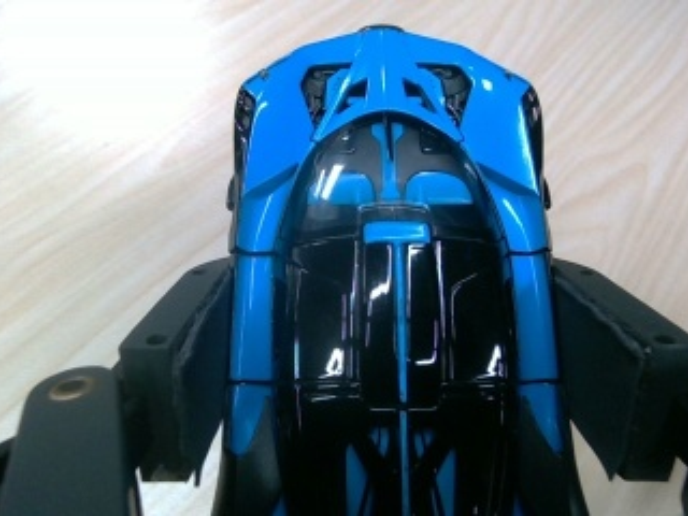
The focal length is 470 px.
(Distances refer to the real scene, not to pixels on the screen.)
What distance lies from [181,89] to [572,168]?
224 mm

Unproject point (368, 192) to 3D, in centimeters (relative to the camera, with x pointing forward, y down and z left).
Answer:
(8.5, -1.2, -0.5)

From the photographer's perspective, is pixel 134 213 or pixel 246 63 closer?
pixel 134 213

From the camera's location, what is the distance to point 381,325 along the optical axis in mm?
80

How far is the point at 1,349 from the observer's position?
19.0 cm

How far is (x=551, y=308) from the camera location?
0.083 metres

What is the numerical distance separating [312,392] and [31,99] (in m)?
0.253

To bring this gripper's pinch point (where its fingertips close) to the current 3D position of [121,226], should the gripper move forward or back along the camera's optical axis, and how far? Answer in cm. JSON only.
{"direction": "forward", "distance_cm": 10.6}

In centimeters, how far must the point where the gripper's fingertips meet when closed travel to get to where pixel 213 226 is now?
13.4

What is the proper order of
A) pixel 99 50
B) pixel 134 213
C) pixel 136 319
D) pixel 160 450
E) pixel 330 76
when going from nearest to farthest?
1. pixel 160 450
2. pixel 330 76
3. pixel 136 319
4. pixel 134 213
5. pixel 99 50

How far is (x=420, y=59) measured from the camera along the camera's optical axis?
3.76 inches

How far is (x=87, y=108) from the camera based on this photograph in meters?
0.246

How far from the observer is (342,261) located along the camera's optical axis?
8.3 cm

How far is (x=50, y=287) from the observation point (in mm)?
204

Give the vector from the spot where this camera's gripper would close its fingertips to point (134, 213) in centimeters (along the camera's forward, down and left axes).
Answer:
(10.9, -2.9, 11.0)

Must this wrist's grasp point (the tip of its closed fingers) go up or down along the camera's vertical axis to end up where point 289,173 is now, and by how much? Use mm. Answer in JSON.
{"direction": "up", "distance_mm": 23}

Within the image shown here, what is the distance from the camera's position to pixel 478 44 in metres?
0.300

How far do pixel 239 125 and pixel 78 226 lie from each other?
6.46 inches

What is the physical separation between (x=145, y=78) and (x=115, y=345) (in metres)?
0.151

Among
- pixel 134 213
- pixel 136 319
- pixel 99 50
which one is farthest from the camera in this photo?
pixel 99 50

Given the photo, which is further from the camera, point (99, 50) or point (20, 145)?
point (99, 50)

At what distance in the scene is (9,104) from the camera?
0.242 m

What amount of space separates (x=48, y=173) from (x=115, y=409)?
21.4cm

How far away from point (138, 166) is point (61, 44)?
9.9 cm

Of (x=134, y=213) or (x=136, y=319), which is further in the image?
(x=134, y=213)

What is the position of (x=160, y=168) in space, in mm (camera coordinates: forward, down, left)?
(235, -45, 93)

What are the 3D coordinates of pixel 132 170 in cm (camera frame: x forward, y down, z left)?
(23.3, -4.4, 10.6)
